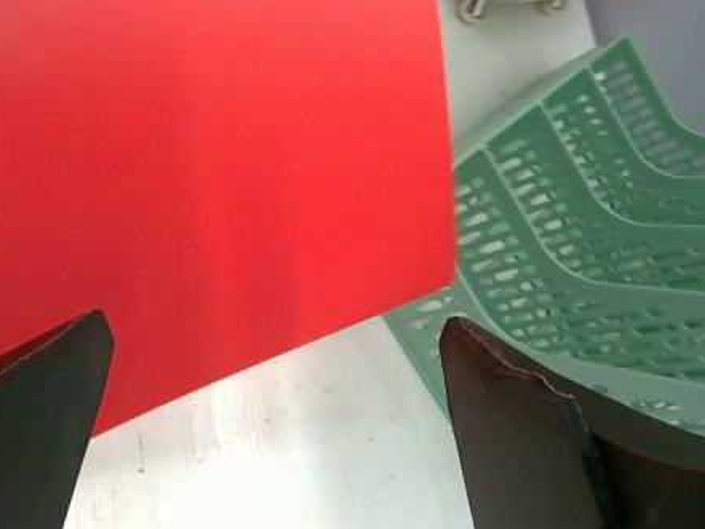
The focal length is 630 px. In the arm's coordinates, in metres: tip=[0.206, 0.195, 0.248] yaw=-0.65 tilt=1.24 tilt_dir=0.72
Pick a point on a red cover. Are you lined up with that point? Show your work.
Red cover: pixel (109, 109)
Going straight down, the gripper lands at: (131, 379)
Error right in the picture ≈ -0.028 m
Error up in the picture ≈ 0.093 m
Picture right, in the arm's axes = (cos(yaw), sin(yaw)) = (cos(-0.65), sin(-0.65)) = (0.796, -0.605)
Picture up, in the arm's axes = (-sin(yaw), cos(yaw)) = (0.605, 0.796)
Move = error right * picture right + error up * picture up = -0.028 * (0.796, -0.605) + 0.093 * (0.605, 0.796) = (0.034, 0.091) m
Target = tip + move = (0.206, 0.195) + (0.034, 0.091) = (0.240, 0.286) m
Length of the move = sqrt(0.034^2 + 0.091^2) = 0.097 m
Lined up (within 0.02 m)? 0.097 >= 0.02, so no
